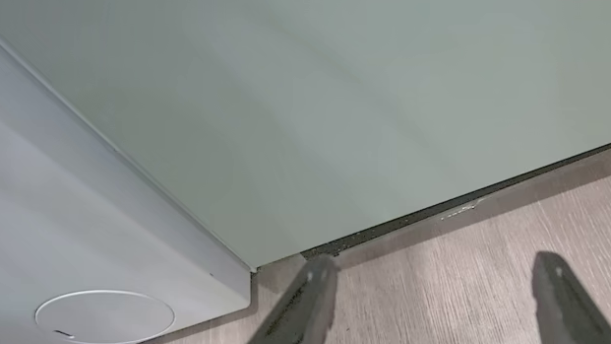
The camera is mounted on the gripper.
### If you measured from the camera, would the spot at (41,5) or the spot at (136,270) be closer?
the spot at (41,5)

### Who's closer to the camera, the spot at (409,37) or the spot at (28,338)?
the spot at (409,37)

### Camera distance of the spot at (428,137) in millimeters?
about 351 millimeters

